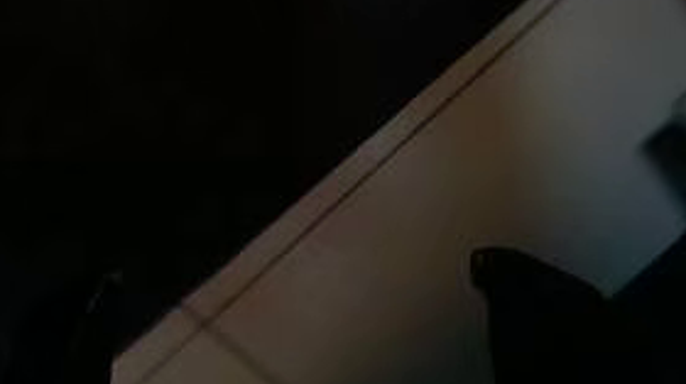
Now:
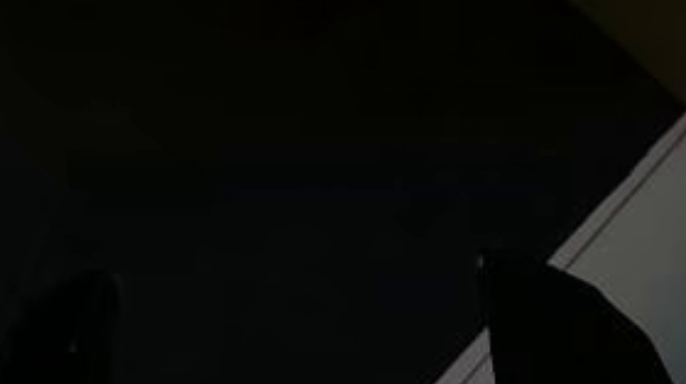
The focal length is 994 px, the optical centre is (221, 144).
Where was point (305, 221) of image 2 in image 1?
out of view
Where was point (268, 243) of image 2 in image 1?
out of view
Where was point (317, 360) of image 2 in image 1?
[165, 143]
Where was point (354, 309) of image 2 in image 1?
[215, 87]
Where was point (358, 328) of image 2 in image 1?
[217, 113]
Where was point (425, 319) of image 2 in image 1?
[293, 119]
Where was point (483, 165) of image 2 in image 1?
out of view
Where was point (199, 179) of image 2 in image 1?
out of view
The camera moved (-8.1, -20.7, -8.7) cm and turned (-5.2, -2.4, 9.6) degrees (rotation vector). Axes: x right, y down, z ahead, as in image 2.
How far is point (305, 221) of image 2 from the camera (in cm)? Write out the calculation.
Match in image 1: out of view, so can't triangulate
Depth by eye: about 66.3 cm
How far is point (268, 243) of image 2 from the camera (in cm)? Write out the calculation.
Match in image 1: out of view, so can't triangulate
Depth by eye: about 66.4 cm
